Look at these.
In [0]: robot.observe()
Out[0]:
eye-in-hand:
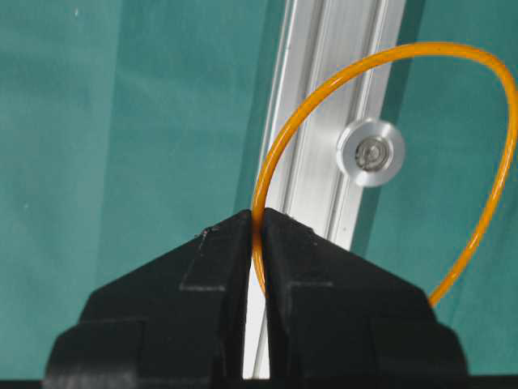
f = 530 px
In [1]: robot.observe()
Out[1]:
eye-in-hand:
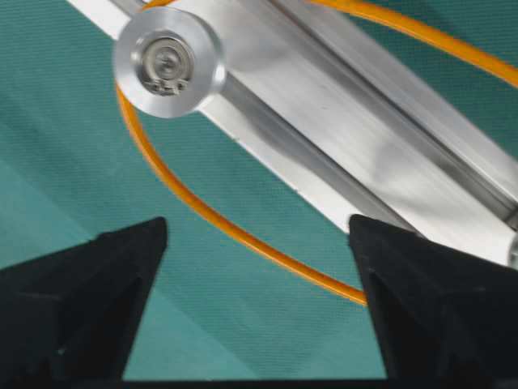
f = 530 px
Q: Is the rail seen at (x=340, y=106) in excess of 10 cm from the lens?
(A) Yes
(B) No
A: A
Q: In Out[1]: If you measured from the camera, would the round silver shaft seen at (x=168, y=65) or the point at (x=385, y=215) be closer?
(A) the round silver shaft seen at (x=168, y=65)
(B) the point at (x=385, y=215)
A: A
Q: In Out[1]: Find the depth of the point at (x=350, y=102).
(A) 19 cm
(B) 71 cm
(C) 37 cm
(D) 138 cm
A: A
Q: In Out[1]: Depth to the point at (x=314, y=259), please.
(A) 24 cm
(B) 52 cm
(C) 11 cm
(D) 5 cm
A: A
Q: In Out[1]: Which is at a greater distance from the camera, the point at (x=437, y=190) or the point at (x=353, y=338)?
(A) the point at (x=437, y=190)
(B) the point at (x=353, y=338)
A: B
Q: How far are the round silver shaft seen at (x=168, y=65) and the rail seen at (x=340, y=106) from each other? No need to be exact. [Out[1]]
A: 7 cm.
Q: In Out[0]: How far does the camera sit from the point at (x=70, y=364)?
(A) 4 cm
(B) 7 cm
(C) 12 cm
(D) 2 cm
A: B
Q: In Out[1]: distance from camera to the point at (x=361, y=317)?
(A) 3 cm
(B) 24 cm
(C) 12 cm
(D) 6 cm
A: B
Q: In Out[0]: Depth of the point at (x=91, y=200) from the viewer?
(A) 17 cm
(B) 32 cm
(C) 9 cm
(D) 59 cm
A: B
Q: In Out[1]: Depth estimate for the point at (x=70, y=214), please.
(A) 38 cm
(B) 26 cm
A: B
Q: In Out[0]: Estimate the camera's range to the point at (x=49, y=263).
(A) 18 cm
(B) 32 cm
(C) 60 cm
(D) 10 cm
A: B
